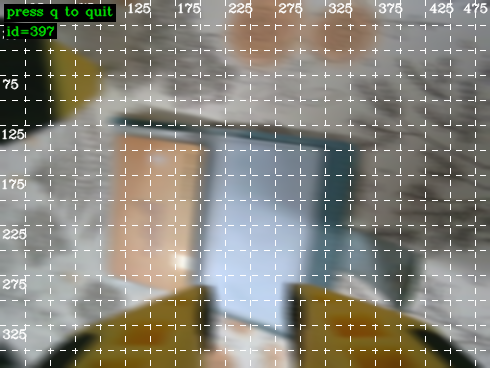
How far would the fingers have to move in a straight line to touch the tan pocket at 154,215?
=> 9.8 cm.
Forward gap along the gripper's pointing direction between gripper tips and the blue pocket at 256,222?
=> 7.1 cm.
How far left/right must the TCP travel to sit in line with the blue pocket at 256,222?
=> 0.5 cm to the right.
